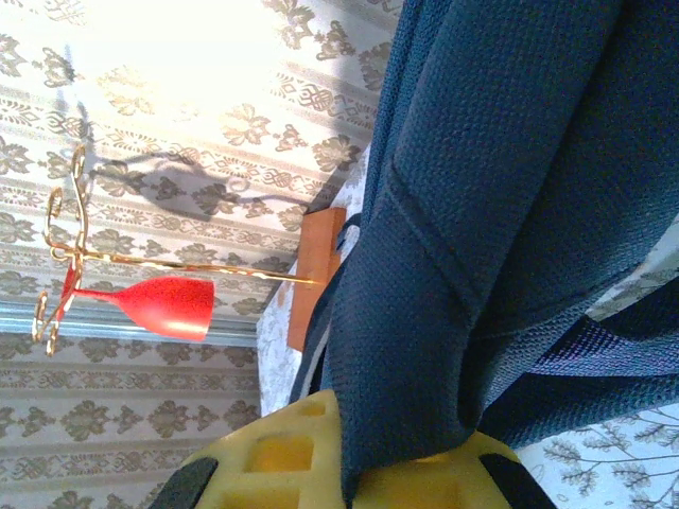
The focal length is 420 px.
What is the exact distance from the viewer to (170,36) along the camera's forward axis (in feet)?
1.452

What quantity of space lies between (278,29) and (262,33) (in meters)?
0.018

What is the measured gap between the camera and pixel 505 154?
62 mm

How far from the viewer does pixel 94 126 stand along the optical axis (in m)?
0.509

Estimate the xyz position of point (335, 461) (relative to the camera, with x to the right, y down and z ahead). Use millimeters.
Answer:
(-1, 32, 63)

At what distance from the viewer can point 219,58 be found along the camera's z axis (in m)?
0.468

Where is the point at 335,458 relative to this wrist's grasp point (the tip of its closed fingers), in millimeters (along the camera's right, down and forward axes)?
(-2, -4, -30)

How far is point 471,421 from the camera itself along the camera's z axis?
74 mm

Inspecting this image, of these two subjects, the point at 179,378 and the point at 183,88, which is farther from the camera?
the point at 179,378

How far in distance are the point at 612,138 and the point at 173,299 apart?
533mm

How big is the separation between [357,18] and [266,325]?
0.570 meters

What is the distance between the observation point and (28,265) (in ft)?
2.214

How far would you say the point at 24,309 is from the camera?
0.739 m

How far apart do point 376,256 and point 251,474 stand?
0.124ft

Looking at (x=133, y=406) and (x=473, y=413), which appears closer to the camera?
(x=473, y=413)

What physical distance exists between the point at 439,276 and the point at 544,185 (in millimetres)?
25

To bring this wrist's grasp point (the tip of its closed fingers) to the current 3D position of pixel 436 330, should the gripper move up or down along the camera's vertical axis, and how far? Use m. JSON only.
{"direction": "up", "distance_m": 0.024}

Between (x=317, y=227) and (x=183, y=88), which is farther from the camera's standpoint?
(x=317, y=227)

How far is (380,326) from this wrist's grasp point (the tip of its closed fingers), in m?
0.037

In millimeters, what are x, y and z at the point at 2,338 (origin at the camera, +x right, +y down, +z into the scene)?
(-599, 149, 721)

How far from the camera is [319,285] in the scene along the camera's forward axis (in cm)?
59.0

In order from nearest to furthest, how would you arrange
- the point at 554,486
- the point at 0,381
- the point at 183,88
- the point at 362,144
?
the point at 554,486
the point at 183,88
the point at 362,144
the point at 0,381

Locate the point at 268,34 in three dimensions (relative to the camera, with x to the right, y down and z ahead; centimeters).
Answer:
(-8.2, -24.3, 45.5)

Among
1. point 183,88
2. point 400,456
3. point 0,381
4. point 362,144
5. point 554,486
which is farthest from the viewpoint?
point 0,381

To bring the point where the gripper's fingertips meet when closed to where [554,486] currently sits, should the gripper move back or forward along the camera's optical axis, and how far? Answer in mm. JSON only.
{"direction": "forward", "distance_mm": 169}

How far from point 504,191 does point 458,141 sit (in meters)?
0.010

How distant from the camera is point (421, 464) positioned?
0.062 m
